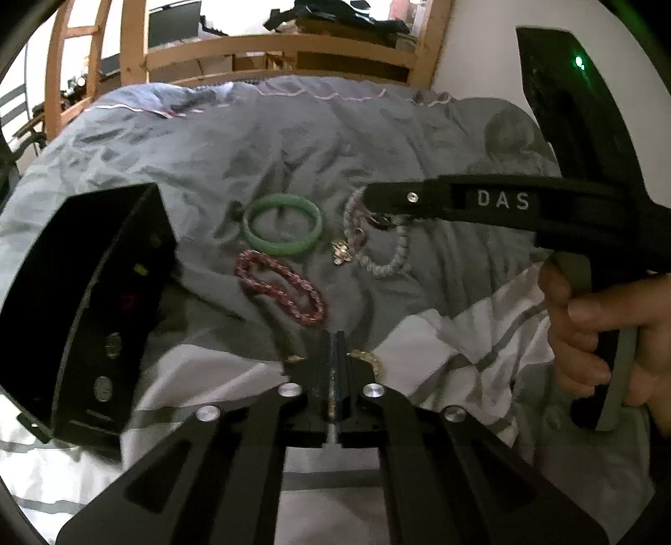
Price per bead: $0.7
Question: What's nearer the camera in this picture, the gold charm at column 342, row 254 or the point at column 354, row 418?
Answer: point at column 354, row 418

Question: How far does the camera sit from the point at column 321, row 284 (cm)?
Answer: 20.1

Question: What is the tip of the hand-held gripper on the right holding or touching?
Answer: It is at a grey beaded bracelet.

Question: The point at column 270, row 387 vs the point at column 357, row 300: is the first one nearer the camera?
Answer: yes

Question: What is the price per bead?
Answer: $0.7 per bead

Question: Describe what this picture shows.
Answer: Several pieces of jewelry and an open black box sit on grey and white bedding, with black gripper jaws in the foreground and a hand holding another black gripper on the right.

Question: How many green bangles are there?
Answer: There is one green bangle.

